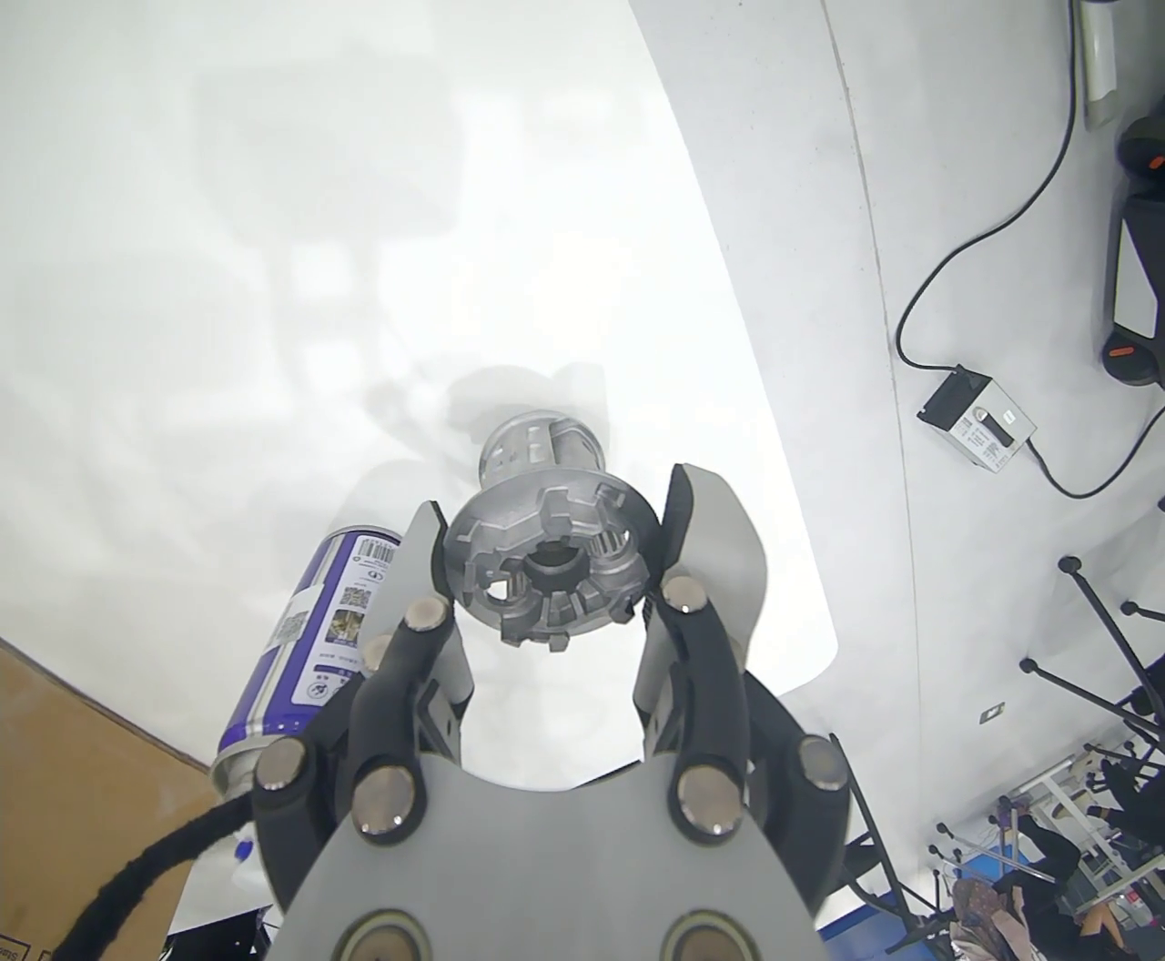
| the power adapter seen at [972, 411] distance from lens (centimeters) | 88.8 |
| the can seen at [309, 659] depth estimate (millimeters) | 115 |
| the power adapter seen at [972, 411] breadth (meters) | 0.149 |
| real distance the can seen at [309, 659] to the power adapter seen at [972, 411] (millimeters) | 1225 |
